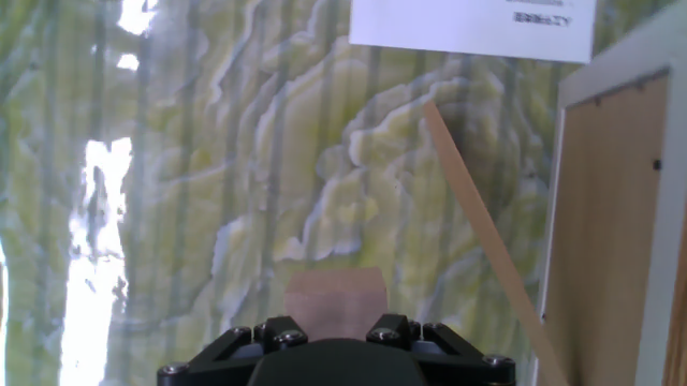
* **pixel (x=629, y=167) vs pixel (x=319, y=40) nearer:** Pixel (x=629, y=167).
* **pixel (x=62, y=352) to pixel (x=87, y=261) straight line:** 8.9 cm.
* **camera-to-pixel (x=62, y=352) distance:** 44.3 cm.
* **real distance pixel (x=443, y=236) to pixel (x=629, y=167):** 20.3 cm.
